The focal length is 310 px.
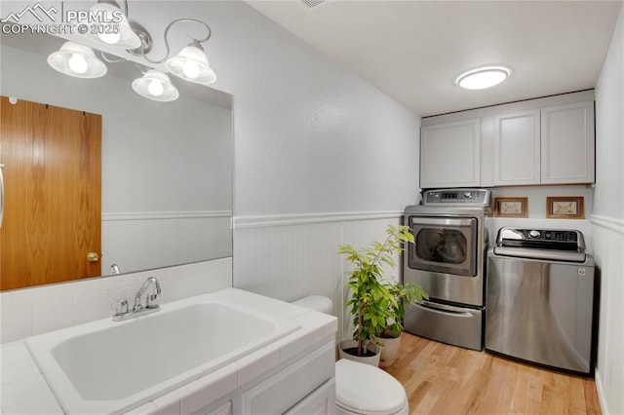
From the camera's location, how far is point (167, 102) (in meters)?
1.36

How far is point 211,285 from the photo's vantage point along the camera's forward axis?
1.49m

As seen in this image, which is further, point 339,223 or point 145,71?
point 339,223

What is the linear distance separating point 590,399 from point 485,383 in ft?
2.07

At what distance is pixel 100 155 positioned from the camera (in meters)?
1.16

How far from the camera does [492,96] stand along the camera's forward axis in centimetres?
296

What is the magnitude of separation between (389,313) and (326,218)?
0.78 meters

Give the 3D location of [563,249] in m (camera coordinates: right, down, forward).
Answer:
(2.14, 0.36, 2.65)

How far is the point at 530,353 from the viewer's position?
2525 millimetres

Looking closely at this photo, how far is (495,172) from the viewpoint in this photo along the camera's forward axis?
10.4 feet

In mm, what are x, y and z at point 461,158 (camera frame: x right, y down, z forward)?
(1612, -530, 3355)

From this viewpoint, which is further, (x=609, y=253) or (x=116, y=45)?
(x=609, y=253)

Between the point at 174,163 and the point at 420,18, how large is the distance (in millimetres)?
1556

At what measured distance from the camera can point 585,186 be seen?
9.48 ft

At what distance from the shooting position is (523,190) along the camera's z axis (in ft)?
10.5

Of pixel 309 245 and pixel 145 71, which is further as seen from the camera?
pixel 309 245

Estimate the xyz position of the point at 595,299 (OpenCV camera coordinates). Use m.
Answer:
(2.18, 0.71, 2.39)

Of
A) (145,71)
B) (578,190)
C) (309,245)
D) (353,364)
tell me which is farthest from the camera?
(578,190)

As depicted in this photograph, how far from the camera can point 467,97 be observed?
9.84 feet

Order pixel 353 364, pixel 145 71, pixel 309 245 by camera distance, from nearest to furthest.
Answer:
pixel 145 71, pixel 353 364, pixel 309 245

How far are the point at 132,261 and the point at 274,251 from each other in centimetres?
78

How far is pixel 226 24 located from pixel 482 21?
1425mm

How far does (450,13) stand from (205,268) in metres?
1.87
